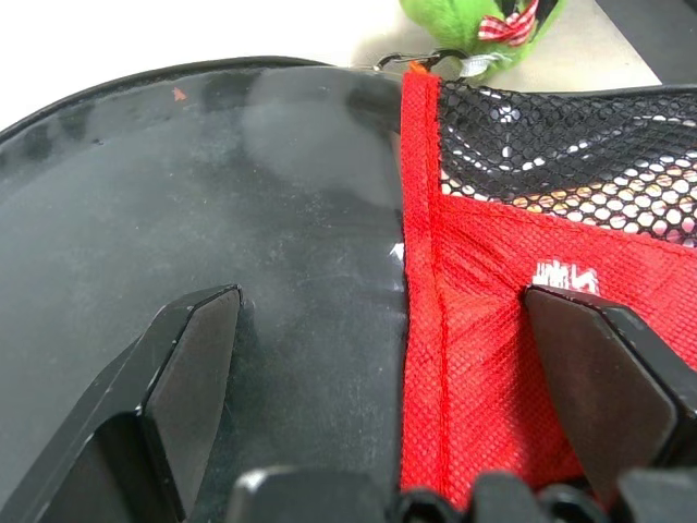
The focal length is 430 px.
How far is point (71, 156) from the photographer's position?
0.139 meters

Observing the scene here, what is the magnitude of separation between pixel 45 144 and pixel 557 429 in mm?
168

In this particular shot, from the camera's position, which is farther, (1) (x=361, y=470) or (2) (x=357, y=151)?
(2) (x=357, y=151)

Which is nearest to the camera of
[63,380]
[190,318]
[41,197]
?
[190,318]

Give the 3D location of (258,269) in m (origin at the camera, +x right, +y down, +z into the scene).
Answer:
(-0.023, 0.002, 0.114)

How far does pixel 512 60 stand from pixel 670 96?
0.055m

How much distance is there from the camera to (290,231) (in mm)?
118

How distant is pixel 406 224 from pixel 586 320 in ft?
0.163

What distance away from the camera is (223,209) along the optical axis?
12.4 cm

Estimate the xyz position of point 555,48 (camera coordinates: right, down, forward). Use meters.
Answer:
(0.079, -0.082, 0.161)

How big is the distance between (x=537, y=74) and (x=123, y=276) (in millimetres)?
154

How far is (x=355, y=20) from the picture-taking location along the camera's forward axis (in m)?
0.186

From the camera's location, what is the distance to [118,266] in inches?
4.55

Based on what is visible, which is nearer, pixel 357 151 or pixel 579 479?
pixel 579 479

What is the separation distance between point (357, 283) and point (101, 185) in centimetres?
8.6

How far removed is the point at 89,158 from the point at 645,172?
0.166m

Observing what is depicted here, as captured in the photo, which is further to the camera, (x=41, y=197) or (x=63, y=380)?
(x=41, y=197)

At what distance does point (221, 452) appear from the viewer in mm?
93

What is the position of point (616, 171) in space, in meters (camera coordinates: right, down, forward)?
(0.074, -0.025, 0.116)

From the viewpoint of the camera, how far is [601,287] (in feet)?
0.339

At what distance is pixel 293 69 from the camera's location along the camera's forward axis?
0.141m

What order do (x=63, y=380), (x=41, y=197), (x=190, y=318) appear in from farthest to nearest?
(x=41, y=197), (x=63, y=380), (x=190, y=318)

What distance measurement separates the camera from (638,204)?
111 millimetres
